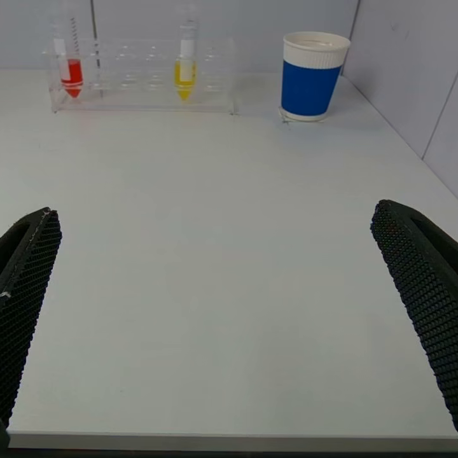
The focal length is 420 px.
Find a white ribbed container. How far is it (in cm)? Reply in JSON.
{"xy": [315, 49], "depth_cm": 45.7}
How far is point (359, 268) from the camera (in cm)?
31.1
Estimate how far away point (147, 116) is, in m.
0.526
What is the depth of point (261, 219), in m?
0.358
